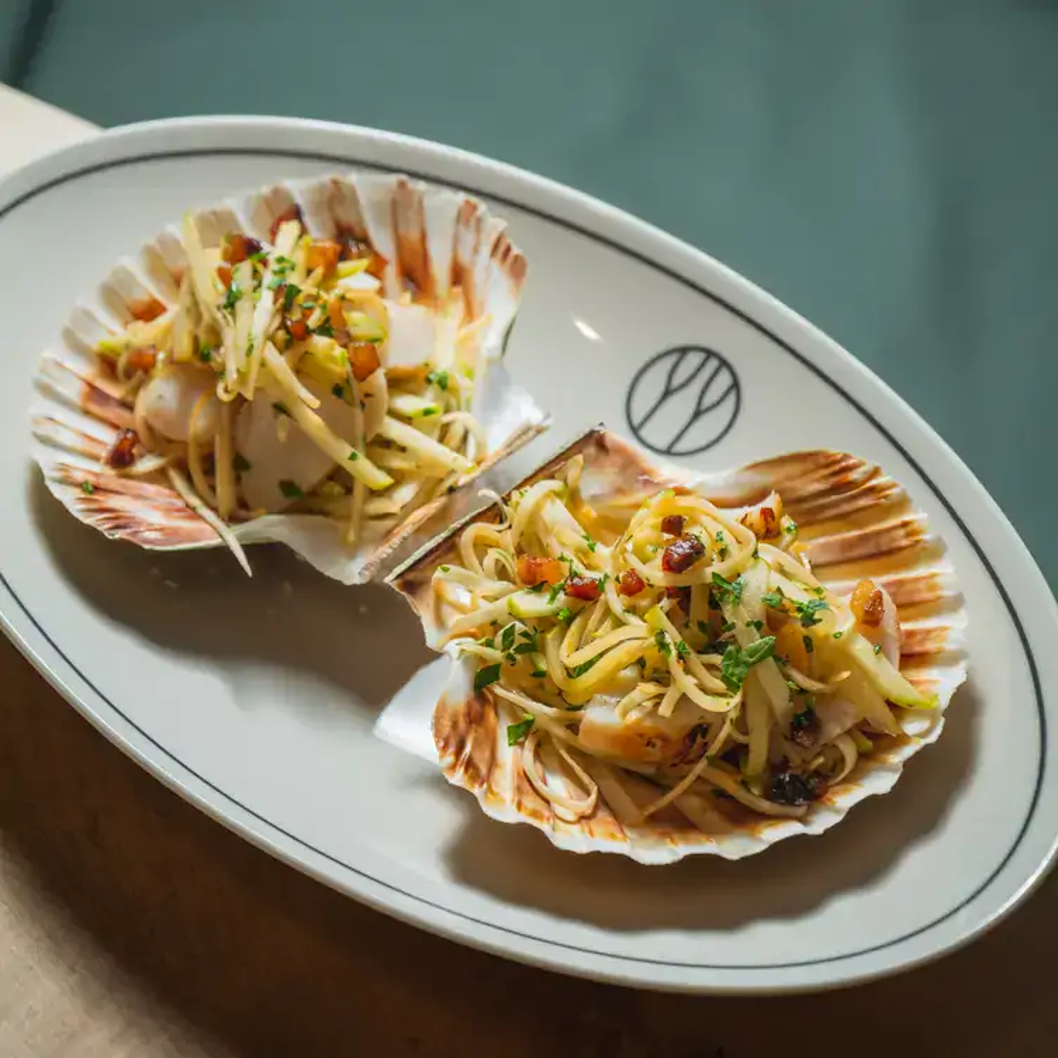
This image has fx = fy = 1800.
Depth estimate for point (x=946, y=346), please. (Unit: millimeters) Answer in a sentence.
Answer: Measured from the camera, point (x=946, y=346) is 544 millimeters away.
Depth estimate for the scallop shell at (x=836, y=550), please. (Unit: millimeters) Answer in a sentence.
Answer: Measured from the camera, the scallop shell at (x=836, y=550) is 395 millimeters away.
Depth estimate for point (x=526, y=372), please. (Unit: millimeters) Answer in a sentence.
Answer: Measured from the camera, point (x=526, y=372) is 436 millimeters away.
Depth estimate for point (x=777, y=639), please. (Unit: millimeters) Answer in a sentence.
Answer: Measured from the camera, point (x=777, y=639) is 365 millimeters away.
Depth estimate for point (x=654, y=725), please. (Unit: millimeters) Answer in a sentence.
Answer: Measured from the camera, point (x=654, y=725) is 355 millimeters away.
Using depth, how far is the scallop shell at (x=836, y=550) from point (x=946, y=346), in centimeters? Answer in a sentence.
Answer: The 3D distance between the scallop shell at (x=836, y=550) and point (x=946, y=346) comes to 17.2 centimeters.
